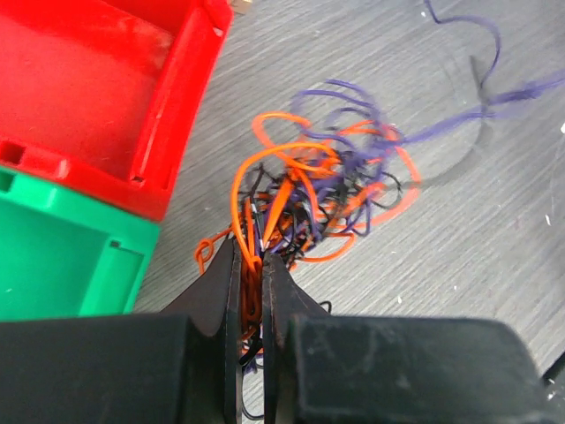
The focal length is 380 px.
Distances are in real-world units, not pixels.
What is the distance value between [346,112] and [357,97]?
15 mm

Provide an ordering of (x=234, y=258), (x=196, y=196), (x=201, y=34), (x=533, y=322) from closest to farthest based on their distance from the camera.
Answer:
1. (x=234, y=258)
2. (x=201, y=34)
3. (x=196, y=196)
4. (x=533, y=322)

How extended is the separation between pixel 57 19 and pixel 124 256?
0.138 meters

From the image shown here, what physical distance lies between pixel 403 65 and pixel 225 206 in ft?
0.552

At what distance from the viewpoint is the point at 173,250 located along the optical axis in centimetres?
21.5

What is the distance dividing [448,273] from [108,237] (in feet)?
0.772

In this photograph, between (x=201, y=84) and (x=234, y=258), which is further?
(x=201, y=84)

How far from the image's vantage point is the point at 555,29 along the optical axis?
0.344 meters

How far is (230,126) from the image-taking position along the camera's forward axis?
23.1 cm

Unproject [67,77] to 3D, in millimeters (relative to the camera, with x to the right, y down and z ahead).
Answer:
(-116, -73, 198)

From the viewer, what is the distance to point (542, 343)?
0.315m

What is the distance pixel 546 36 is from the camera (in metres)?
0.339

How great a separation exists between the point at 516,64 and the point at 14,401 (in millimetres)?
389

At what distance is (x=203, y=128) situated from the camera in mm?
225

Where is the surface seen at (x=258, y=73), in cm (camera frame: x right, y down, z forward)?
(-1.6, -8.7, 24.0)

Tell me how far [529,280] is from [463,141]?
0.408 ft

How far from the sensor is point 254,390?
0.734 feet

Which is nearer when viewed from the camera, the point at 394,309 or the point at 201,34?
the point at 201,34

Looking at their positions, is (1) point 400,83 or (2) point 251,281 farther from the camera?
(1) point 400,83

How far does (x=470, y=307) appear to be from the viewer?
0.952 ft

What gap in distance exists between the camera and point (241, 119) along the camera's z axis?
0.768 ft

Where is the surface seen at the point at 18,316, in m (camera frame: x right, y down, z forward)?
(-0.132, 0.053, 0.183)

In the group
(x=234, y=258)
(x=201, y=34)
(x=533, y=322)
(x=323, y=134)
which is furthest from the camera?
(x=533, y=322)
